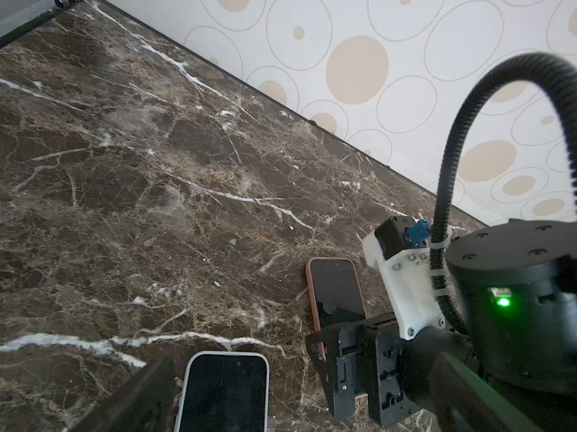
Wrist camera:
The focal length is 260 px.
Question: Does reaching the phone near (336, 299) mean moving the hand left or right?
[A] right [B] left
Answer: A

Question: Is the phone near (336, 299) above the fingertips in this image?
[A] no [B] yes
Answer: B

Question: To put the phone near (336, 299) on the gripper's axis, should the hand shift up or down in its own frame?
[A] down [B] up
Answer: A

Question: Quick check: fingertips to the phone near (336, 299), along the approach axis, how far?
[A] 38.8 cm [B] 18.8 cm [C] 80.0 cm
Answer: B

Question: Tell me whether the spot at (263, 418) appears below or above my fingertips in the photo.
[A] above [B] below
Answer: B

